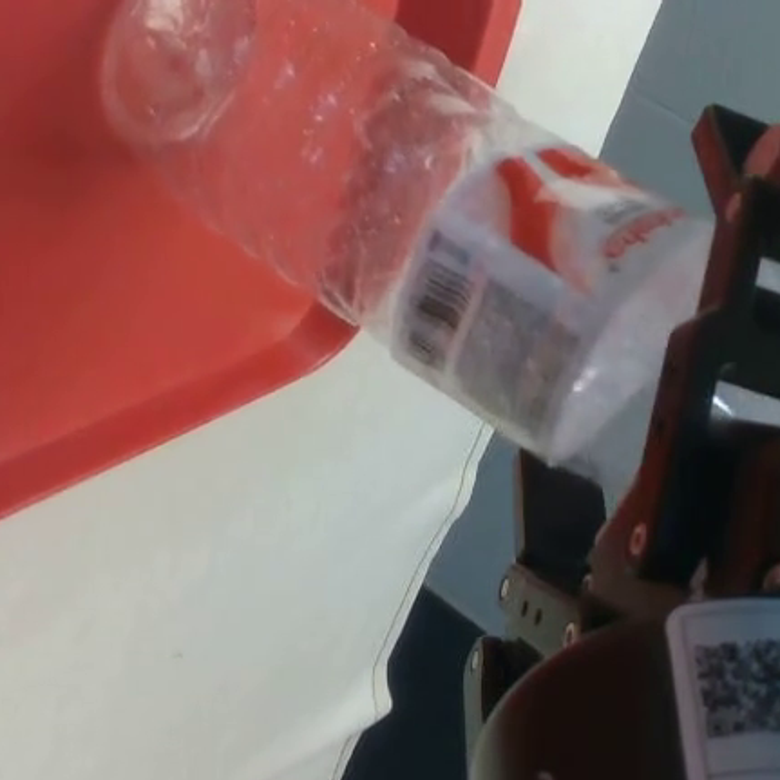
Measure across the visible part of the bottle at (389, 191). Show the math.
Physical size: about 6.7 cm
Edge pixels: (320, 302), (465, 72)
Size in pixels = sqrt((465 - 320)^2 + (302 - 72)^2) = 272 px
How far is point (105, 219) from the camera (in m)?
0.320
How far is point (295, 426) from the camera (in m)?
0.505
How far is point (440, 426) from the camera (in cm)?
66.5
